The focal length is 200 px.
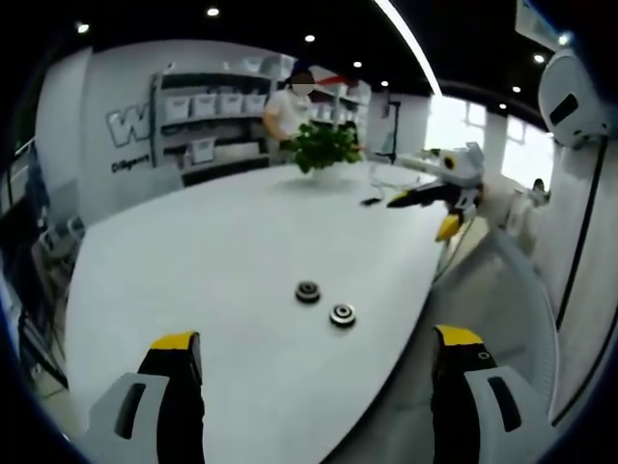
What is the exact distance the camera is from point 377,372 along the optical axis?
0.754ft

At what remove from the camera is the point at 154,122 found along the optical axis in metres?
1.570

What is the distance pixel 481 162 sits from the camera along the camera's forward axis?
0.237 meters

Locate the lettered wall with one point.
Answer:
(101, 92)

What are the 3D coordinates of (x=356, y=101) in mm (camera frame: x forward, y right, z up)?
(3518, 901, 2785)

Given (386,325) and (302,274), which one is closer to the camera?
(386,325)

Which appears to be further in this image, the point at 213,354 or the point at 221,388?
the point at 213,354

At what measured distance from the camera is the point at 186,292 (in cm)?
33.8

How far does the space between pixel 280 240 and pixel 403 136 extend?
5284 mm

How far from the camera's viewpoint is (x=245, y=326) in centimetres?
29.3

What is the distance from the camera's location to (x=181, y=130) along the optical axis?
76.64 inches

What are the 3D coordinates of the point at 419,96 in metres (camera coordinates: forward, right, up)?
(3.785, 2.694, 3.565)

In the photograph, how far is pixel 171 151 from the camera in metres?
1.978

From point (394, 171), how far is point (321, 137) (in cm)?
97.3

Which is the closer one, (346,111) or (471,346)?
(471,346)

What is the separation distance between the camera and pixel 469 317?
0.743 ft

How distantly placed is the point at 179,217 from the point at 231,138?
2.433m

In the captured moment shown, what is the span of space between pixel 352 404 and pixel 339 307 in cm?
15.6
